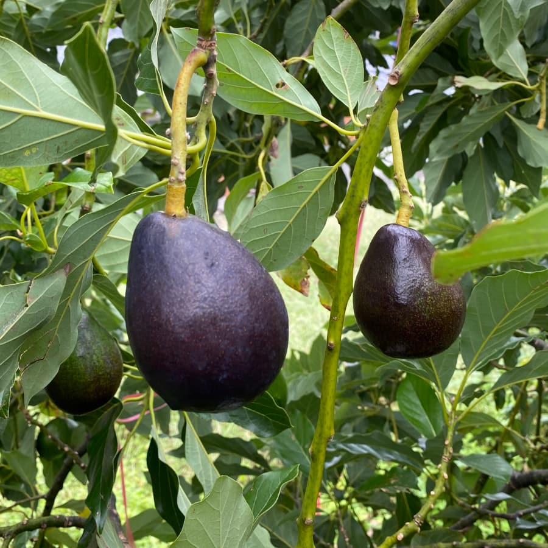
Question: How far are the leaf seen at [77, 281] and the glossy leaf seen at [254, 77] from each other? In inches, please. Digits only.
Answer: 7.6

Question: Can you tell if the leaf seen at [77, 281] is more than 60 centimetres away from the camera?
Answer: Yes

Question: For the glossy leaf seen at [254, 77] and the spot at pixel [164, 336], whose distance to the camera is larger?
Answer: glossy leaf seen at [254, 77]

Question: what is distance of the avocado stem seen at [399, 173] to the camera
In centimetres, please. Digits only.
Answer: 71.0

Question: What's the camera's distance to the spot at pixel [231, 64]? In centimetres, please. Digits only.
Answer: 75.3

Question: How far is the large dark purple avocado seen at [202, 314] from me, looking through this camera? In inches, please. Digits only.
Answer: 23.3

